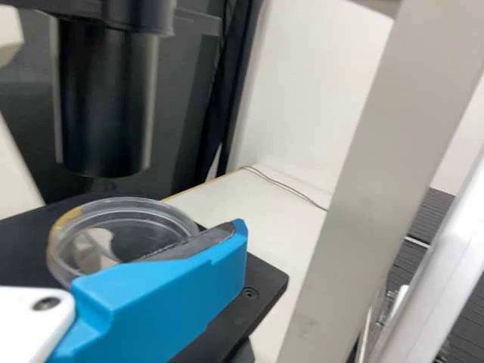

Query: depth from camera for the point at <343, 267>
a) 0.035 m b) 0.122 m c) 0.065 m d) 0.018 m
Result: b
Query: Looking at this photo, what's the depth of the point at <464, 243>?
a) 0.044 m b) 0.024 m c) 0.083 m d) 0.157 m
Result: d
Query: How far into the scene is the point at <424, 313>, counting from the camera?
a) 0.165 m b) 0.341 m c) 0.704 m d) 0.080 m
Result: a
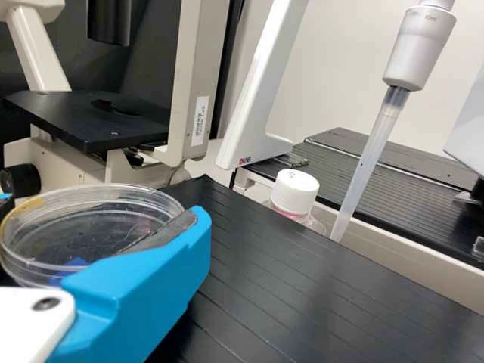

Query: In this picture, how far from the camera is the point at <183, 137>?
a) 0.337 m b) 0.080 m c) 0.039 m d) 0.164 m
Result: a
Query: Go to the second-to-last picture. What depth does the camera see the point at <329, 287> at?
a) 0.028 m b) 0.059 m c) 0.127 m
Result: c
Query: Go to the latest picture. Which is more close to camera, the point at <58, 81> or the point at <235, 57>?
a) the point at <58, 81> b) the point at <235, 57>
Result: a
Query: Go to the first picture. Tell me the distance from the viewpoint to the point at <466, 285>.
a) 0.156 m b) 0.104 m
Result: a
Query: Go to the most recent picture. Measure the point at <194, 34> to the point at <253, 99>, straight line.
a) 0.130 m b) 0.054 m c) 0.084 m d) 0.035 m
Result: c
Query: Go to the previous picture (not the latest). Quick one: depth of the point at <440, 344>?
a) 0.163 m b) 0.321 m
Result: a
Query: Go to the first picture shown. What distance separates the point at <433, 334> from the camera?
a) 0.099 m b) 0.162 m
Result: b
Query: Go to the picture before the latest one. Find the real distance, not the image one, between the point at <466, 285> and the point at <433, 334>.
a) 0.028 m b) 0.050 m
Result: a
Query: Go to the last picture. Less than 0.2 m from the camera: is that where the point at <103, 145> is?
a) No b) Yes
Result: a
